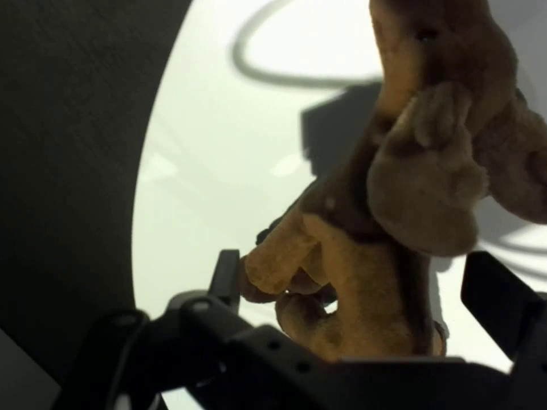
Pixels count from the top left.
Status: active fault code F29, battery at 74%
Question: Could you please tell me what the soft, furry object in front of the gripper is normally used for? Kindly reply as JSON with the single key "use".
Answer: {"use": "playing with or cuddling"}

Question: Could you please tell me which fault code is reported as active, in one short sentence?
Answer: The active fault code is F29.

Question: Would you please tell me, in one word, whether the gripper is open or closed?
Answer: Open

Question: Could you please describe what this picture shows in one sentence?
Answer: A brown plush toy lies on a bright white surface with a dark area to the left, seen from just behind the black fingers of a gripper.

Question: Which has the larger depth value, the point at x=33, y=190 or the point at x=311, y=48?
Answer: the point at x=33, y=190

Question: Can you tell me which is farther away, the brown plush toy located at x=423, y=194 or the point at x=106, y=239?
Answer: the point at x=106, y=239

